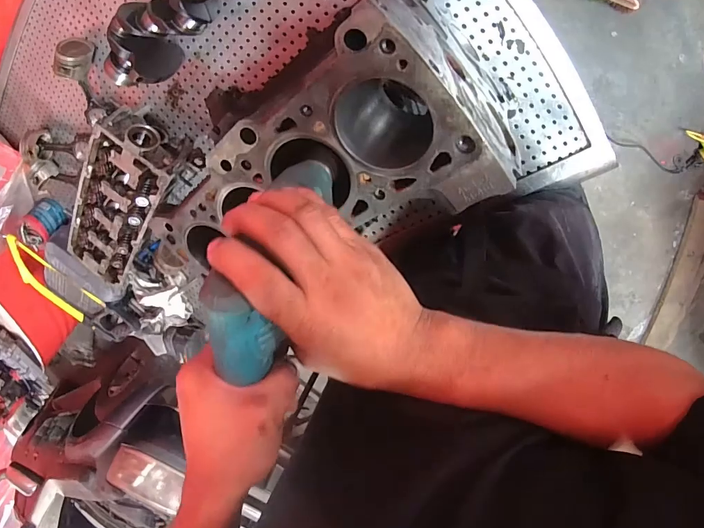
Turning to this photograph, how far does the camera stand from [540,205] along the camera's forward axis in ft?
1.68

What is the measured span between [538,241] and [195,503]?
0.43 metres

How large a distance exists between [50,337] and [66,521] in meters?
1.45

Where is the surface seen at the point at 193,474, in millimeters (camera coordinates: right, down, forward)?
(-100, 133, 234)

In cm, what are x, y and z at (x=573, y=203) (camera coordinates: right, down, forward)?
(29.9, -8.6, 52.2)

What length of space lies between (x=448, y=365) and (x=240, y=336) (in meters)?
0.13

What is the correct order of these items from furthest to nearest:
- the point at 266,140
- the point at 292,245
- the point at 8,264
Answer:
the point at 8,264
the point at 266,140
the point at 292,245

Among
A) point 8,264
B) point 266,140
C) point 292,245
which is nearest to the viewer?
point 292,245

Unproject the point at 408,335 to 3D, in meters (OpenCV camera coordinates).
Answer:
(0.035, 0.044, 0.262)

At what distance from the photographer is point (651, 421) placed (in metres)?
0.21

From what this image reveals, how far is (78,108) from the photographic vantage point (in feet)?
2.17

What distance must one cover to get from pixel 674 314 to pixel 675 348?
213 mm

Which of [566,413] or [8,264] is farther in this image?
[8,264]

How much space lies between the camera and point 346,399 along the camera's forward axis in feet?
0.98

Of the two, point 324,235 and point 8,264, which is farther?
point 8,264

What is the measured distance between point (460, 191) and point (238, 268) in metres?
0.18

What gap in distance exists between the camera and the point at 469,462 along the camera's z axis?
21.8 cm

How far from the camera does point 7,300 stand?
34.26 inches

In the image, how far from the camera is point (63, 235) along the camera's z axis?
2.751 ft

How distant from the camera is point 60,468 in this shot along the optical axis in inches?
77.48

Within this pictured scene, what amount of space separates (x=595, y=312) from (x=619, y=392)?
198 mm

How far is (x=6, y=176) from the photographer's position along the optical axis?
72.8cm
